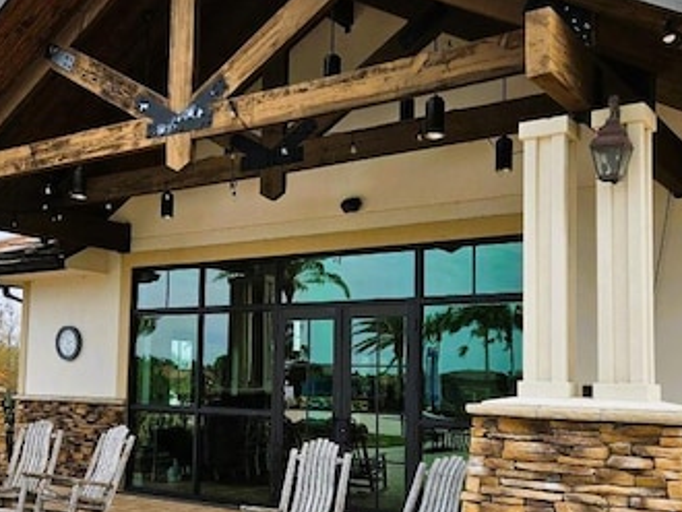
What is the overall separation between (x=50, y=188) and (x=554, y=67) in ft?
19.9

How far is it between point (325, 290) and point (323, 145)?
1751mm

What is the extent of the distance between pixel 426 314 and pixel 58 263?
15.5 feet

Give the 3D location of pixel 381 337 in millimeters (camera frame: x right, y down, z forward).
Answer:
(375, 790, 8169)

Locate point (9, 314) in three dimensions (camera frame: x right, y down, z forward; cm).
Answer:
(-905, 160, 2225)

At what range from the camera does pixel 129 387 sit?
10.0 meters

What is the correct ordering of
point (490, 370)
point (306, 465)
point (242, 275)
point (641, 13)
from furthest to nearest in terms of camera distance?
1. point (242, 275)
2. point (490, 370)
3. point (306, 465)
4. point (641, 13)

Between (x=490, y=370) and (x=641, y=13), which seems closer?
(x=641, y=13)

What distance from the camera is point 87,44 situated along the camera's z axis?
26.0 feet

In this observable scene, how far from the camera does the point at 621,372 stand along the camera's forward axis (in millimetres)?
4837

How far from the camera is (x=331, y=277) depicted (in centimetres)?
867

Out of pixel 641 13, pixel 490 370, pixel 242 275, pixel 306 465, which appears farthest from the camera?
pixel 242 275

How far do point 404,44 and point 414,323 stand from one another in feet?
8.20

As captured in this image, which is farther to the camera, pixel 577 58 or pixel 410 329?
pixel 410 329

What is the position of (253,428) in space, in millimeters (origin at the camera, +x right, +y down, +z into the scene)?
(-945, 1852, 8928)

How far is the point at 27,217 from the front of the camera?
29.1 feet

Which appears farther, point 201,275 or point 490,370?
point 201,275

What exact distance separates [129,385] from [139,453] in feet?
2.74

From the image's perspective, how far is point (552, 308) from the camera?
5.04m

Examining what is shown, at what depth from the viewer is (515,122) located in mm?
6744

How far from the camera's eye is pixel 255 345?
903 centimetres

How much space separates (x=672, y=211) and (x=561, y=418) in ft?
9.92

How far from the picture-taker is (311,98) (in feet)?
19.4
